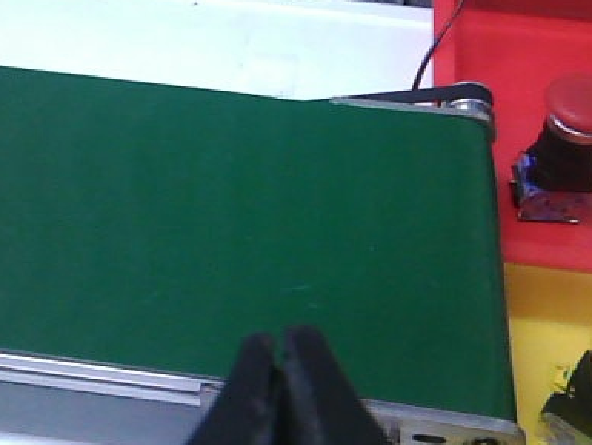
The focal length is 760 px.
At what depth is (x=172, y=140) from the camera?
338mm

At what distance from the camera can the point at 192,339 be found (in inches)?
10.94

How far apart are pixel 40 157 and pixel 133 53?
0.568 feet

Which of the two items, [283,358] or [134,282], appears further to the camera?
[134,282]

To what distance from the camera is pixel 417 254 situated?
1.008ft

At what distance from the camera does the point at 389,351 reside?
28.0 centimetres

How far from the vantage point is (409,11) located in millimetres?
524

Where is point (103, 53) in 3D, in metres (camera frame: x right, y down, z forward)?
(-0.123, -0.109, 0.479)

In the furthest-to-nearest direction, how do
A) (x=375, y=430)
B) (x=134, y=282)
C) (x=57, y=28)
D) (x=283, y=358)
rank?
(x=57, y=28), (x=134, y=282), (x=283, y=358), (x=375, y=430)

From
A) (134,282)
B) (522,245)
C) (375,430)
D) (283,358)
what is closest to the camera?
(375,430)

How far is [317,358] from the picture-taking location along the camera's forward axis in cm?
10.6

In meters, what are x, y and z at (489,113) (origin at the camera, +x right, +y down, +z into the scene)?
(0.093, -0.052, 0.364)

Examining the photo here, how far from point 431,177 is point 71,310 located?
6.31 inches

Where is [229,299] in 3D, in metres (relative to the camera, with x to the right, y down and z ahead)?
(-0.025, 0.029, 0.289)

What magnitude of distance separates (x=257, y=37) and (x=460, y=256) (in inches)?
9.89

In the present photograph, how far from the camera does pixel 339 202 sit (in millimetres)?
322

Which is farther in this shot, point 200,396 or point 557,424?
point 557,424

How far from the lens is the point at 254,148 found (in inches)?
13.31

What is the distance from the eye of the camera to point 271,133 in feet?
1.13

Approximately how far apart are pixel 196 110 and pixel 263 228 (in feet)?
0.25

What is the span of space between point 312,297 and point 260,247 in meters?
0.03

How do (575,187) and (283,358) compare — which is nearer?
(283,358)

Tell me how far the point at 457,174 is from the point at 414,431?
0.12 m
